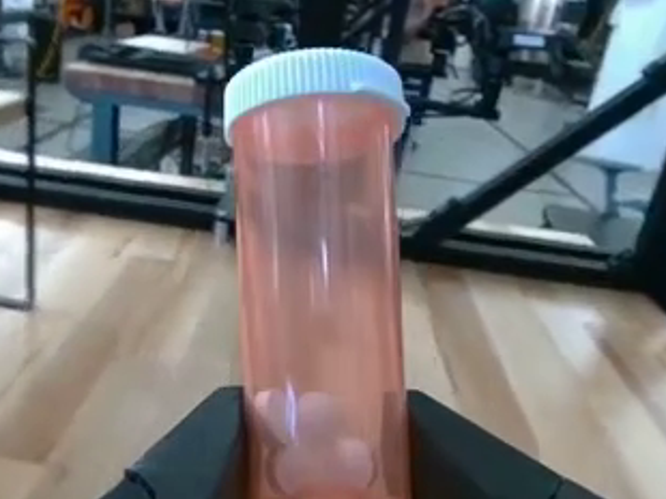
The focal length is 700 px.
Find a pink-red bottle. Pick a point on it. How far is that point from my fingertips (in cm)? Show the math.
Where the fingertips would meet: pixel (333, 424), depth ~ 11.0 cm
Pink-red bottle: pixel (316, 278), depth ~ 9.5 cm
Ahead = object depth - fingertip depth = 9.5 - 11.0 = -1.5 cm
Right of the fingertips ~ -0.4 cm
Down from the fingertips ~ -2.2 cm
Straight-line distance = sqrt(ahead**2 + right**2 + down**2) = sqrt((-1.5)**2 + (-0.4)**2 + (-2.2)**2) = 2.7 cm
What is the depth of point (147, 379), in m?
0.424
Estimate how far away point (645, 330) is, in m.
0.588
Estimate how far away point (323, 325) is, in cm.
9.4
